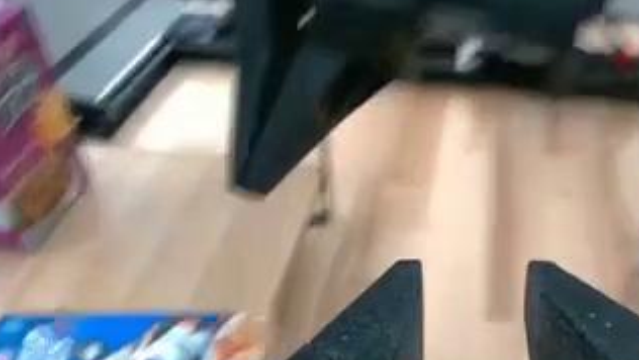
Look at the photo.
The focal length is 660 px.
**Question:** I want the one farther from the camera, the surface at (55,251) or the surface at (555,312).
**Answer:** the surface at (55,251)

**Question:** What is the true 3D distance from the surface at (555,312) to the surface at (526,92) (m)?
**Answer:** 0.550 m

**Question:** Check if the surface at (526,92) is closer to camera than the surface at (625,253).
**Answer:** no

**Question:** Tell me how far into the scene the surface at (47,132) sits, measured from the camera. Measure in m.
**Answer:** 0.404 m

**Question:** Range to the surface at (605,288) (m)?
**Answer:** 0.404 m

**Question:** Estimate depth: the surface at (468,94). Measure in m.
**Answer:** 0.599 m

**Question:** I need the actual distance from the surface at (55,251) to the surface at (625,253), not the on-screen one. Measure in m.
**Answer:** 0.360 m

